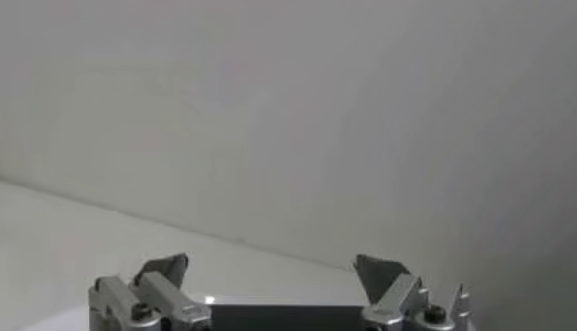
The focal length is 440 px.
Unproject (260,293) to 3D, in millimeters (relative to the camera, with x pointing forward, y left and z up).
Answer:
(476, 32, -138)

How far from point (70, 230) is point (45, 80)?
0.660 ft

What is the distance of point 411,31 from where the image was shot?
50.9 centimetres

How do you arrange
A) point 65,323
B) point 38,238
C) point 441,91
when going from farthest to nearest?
1. point 441,91
2. point 38,238
3. point 65,323

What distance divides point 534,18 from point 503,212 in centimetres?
22.3

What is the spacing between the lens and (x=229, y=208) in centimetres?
57.1

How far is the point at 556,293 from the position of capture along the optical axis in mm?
571

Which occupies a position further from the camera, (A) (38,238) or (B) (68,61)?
(B) (68,61)

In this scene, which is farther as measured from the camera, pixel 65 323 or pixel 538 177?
pixel 538 177

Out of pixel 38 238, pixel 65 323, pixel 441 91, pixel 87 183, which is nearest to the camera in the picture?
pixel 65 323

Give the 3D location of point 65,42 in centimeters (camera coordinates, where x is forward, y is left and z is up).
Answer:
(53.4, 28.2, 15.5)

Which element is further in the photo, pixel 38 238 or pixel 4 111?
pixel 4 111

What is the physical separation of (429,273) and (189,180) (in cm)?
32.7

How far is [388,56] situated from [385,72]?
0.060ft

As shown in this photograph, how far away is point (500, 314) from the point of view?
58.2 centimetres

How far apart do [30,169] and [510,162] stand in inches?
24.09

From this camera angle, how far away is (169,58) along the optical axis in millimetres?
531

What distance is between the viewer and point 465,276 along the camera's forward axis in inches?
22.64

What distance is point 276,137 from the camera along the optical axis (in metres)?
0.545

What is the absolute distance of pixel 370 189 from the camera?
0.554m

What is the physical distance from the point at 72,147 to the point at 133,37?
0.170 metres

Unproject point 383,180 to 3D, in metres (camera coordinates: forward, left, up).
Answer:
(0.550, -0.113, -0.018)

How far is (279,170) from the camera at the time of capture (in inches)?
21.84
